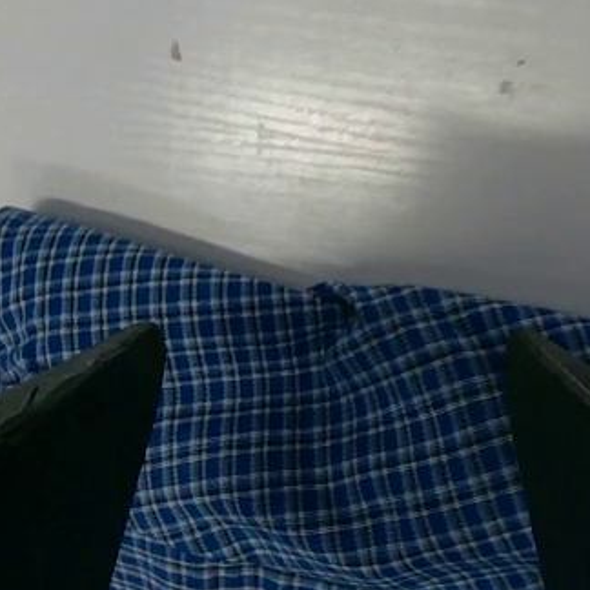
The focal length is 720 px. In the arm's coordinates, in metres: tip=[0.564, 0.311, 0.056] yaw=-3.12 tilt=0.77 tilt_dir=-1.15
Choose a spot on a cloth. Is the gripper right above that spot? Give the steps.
Cloth: at (328, 538)
Spot straight below the gripper: (360, 322)
Gap right in the picture ≈ -0.003 m
Gap up in the picture ≈ -0.047 m
Picture right, in the arm's axes = (cos(yaw), sin(yaw)) = (cos(-3.12), sin(-3.12)) = (-1.000, -0.022)
Picture up, in the arm's axes = (-sin(yaw), cos(yaw)) = (0.022, -1.000)
Move = gap right × picture right + gap up × picture up = -0.003 × (-1.000, -0.022) + (-0.047) × (0.022, -1.000) = (0.002, 0.047) m
New position = tip + move = (0.564, 0.311) + (0.002, 0.047) = (0.566, 0.358) m
Distance to move = √(0.002² + 0.047²) = 0.047 m
Lined up (within 0.02 m)? 0.047 ≥ 0.02, so no
